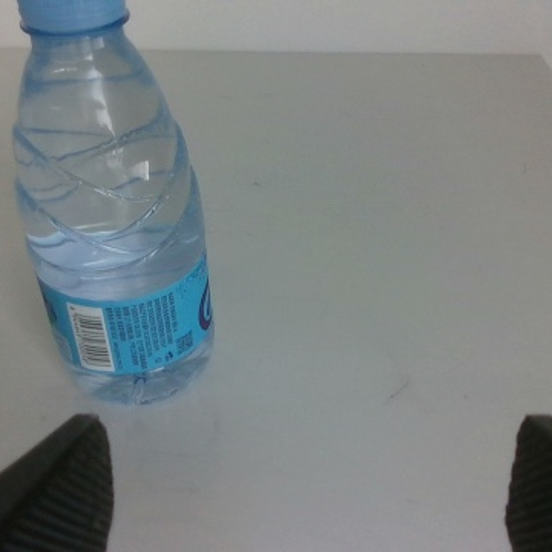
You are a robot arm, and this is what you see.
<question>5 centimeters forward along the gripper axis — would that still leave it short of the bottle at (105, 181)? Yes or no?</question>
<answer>Yes.</answer>
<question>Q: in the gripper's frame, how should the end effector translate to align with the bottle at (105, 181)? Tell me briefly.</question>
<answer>Slide 6.2 centimeters left and 2.4 centimeters up.</answer>
